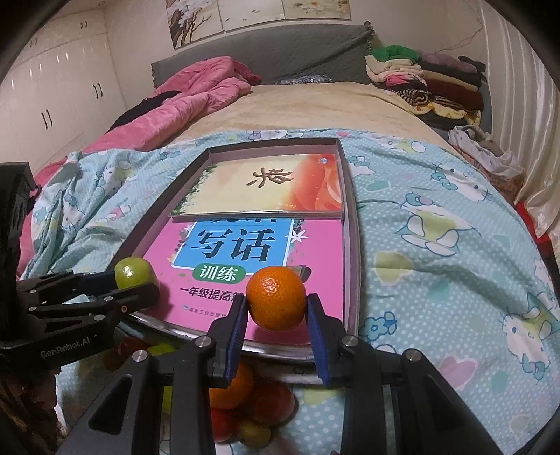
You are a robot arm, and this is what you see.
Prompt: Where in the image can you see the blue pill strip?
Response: not in this picture

Prompt: At which pixel can you see an orange, and how far away, in inches?
Response: <275, 299>, 4.1 in

Prompt: Looking at this photo, what's the depth of the pink quilt at <182, 101>? Use inches.
Response: 25.6 in

Prompt: The patterned bedspread at <437, 245> farther than the spot at pixel <218, 422> by? Use inches.
Response: 2.1 in

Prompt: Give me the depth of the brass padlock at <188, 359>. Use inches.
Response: not visible

Prompt: which is nearer, the spot at pixel <314, 116> or the spot at pixel <331, 273>
Response: the spot at pixel <331, 273>

